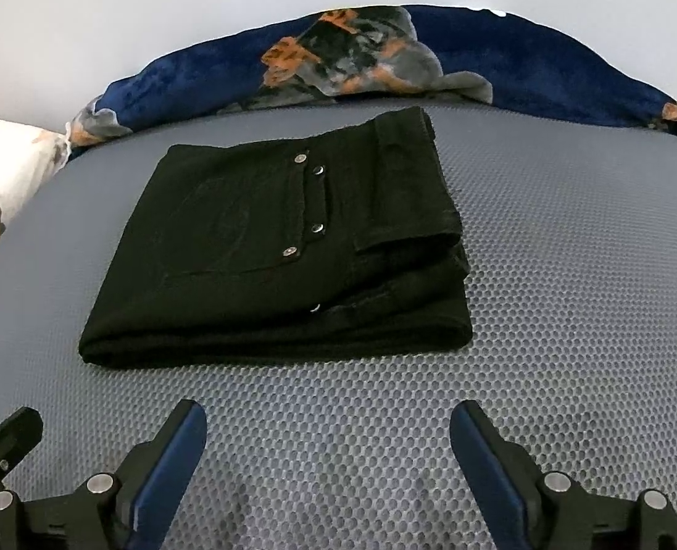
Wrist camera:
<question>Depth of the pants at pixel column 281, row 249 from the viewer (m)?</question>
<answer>0.229</answer>
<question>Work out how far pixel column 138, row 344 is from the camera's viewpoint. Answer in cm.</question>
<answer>21.4</answer>
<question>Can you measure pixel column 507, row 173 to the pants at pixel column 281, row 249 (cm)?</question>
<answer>22.8</answer>
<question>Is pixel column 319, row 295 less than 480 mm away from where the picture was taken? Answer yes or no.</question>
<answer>Yes</answer>
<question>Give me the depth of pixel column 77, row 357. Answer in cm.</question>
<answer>23.4</answer>
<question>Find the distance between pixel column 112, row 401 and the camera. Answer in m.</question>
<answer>0.207</answer>
